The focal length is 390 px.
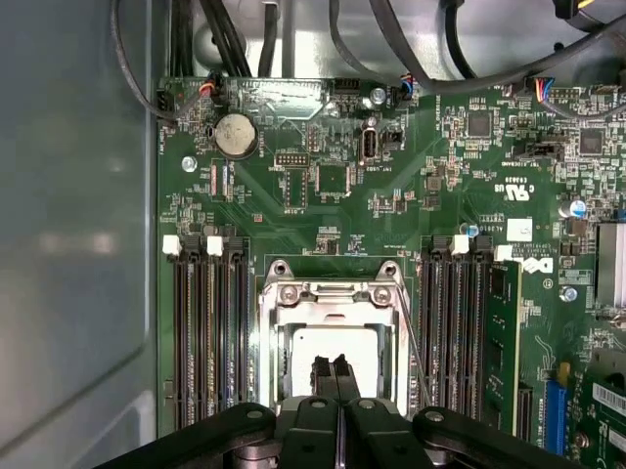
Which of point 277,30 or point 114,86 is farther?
point 277,30

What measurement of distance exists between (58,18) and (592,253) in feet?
0.82

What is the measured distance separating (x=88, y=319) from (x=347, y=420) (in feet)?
0.32

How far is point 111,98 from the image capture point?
0.15 meters

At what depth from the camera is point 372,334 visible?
190 millimetres

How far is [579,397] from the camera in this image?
179 millimetres

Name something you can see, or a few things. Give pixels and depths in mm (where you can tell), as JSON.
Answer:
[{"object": "wire rod", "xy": [413, 337]}, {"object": "cpu cover", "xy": [333, 294], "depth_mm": 191}]

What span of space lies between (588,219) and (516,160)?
0.05m

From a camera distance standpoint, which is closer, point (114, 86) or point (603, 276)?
point (114, 86)

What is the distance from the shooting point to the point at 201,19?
207 mm

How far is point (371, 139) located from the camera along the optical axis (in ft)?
0.60

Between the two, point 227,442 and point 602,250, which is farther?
point 602,250

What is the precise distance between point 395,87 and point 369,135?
0.109ft

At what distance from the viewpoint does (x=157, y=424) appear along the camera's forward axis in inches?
7.79

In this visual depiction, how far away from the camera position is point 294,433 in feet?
0.33

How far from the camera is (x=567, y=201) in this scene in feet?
0.64

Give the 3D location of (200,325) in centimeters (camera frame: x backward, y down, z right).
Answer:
(-19.5, 4.2, -5.6)

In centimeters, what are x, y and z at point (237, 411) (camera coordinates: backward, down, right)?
(-10.9, 4.8, -2.1)
